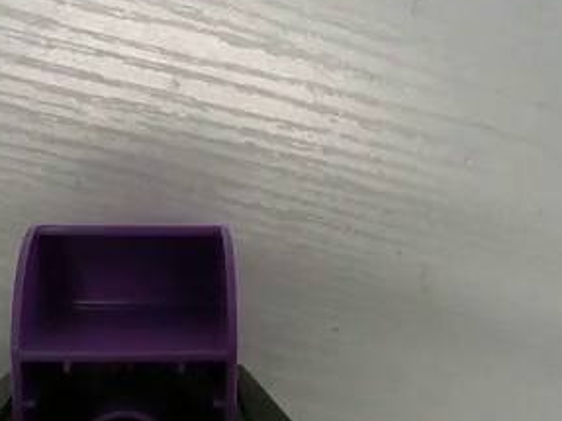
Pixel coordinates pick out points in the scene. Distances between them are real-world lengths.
Query: Between the point at [245, 245] and the point at [188, 306], how far is it? Tell me briefly.
Result: Straight line: 22 mm.
Query: what depth is the point at [410, 14] at
Answer in a sentence.
Result: Its depth is about 150 mm.
Query: i need the depth for the point at [210, 218]
Tell me briefly.
Result: 146 mm from the camera.
Query: dist the point at [443, 214] to the point at [410, 14]? Tell me briefly.
Result: Looks like 38 mm.
